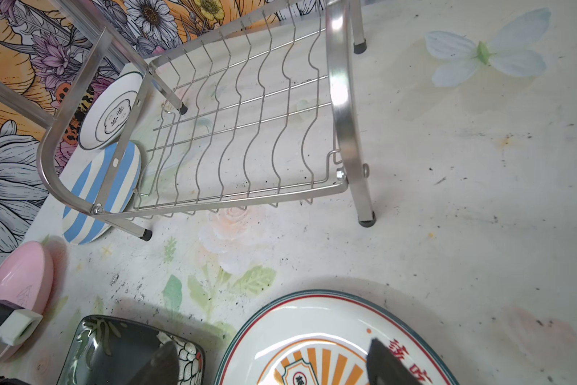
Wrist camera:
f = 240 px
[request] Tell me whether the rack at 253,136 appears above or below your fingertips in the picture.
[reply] above
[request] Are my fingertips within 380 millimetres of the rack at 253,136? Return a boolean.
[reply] true
